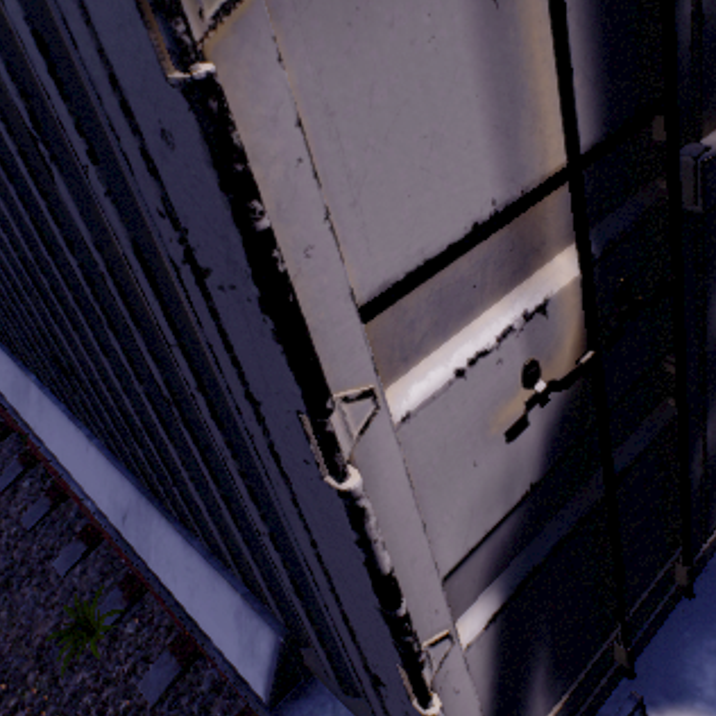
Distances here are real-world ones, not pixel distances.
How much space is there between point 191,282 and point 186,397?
28.4 inches

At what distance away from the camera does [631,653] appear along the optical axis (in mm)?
2287

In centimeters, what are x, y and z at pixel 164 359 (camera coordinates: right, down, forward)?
(-52, 0, 198)

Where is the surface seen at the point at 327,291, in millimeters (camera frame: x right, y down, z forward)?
(-47, -110, 1145)

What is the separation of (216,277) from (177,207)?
0.12 m

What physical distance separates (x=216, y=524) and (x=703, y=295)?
5.88 feet

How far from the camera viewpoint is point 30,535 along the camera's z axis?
626 centimetres

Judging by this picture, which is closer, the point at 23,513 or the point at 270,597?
the point at 270,597

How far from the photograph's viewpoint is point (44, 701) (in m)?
4.99

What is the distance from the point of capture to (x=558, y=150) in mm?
1430

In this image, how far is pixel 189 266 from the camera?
1355 millimetres

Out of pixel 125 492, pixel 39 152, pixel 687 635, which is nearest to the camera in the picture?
pixel 39 152

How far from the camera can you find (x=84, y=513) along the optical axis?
20.1ft

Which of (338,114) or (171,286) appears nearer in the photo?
(338,114)

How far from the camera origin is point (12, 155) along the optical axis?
1939 mm

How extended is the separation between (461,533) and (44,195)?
1.38 m

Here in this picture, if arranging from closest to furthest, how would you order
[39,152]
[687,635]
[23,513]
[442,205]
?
[442,205] → [39,152] → [687,635] → [23,513]

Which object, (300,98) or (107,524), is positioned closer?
(300,98)

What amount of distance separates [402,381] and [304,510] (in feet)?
1.10

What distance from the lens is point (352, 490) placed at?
125cm

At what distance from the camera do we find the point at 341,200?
1121 millimetres

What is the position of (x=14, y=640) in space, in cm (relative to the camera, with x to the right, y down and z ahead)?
(-246, 200, 549)

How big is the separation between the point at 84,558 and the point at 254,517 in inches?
168
